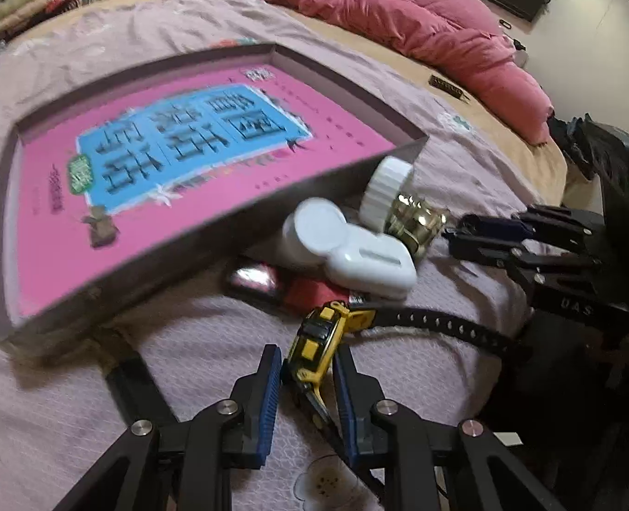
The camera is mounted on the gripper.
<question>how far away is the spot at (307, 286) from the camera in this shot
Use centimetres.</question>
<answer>14.7</answer>
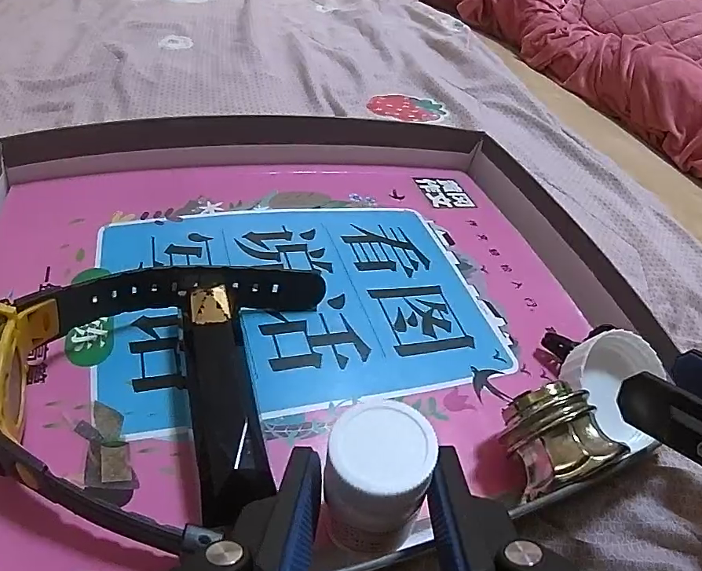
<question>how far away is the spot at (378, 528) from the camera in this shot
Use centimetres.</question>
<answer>10.4</answer>
